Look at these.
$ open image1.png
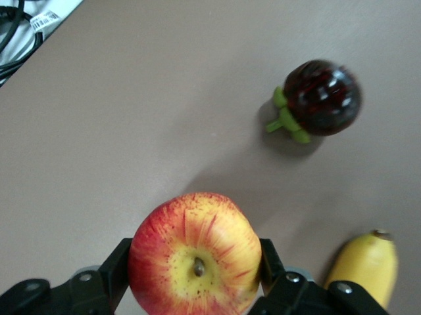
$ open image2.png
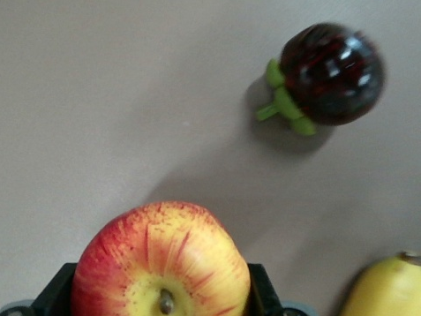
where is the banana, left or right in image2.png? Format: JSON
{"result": "right"}

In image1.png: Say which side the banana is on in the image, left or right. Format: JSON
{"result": "right"}

